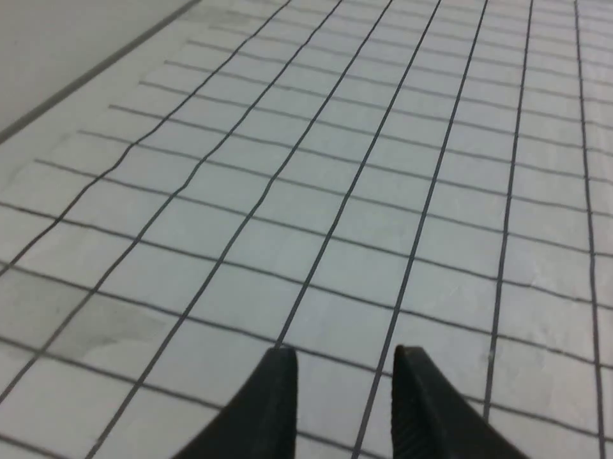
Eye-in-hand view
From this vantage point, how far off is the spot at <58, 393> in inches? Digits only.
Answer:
9.8
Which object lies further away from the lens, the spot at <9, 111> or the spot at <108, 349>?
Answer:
spot at <9, 111>
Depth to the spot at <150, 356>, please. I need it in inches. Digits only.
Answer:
10.4
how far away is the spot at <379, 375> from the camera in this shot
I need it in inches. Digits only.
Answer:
10.3
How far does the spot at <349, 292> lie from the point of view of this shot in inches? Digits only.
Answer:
11.8
